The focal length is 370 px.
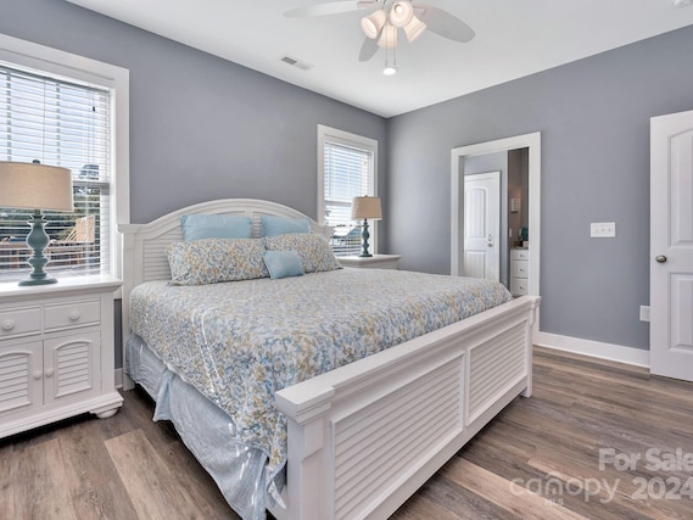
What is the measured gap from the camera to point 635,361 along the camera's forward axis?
10.2 feet

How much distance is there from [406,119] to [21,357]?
4.31 m

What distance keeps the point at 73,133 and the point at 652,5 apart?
3.95 metres

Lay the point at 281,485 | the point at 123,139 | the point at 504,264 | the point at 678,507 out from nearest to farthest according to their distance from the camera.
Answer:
1. the point at 281,485
2. the point at 678,507
3. the point at 123,139
4. the point at 504,264

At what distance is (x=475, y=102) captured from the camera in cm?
397

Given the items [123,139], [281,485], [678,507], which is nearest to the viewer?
[281,485]

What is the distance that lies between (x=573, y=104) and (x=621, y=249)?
134 cm

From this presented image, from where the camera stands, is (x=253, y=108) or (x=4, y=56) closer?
(x=4, y=56)

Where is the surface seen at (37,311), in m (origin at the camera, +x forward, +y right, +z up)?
(1.91, -1.65, -0.27)

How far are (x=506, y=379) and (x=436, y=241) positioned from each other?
2.40 metres

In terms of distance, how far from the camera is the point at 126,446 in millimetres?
1840

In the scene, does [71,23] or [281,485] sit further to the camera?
[71,23]

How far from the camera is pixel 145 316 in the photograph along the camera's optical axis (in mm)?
2186

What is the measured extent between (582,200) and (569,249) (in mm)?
443

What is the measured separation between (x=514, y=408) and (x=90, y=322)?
2592 millimetres

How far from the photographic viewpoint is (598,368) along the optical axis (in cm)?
302

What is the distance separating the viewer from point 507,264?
545cm

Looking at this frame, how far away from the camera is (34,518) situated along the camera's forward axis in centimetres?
136

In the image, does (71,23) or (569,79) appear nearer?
(71,23)

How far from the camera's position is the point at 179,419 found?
1.74 meters

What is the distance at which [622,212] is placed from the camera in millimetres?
3135

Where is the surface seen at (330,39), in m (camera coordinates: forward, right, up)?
(2.84, -0.13, 1.70)

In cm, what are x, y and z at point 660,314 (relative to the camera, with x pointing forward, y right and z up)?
(285, 236, -41)
